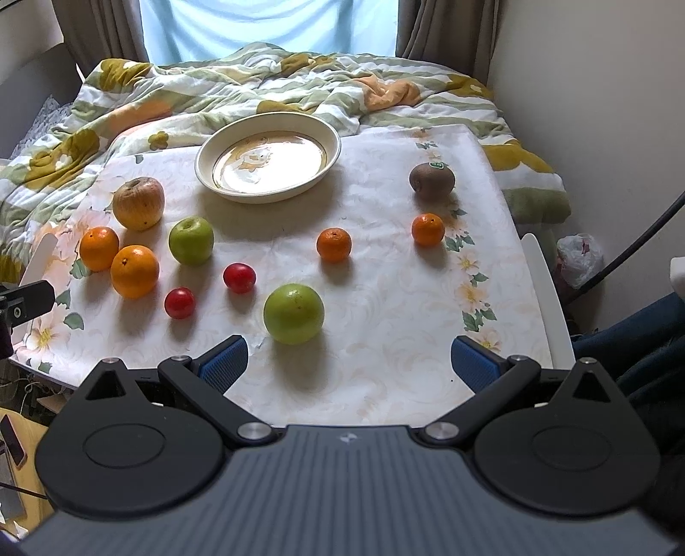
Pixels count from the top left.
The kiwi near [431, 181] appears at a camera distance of 36.7 cm.
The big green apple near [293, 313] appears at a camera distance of 25.3 cm.
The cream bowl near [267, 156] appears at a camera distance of 42.8 cm.
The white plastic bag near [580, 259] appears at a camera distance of 67.5 cm.
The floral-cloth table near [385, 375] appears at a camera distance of 26.4 cm.
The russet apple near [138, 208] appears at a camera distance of 31.6 cm.
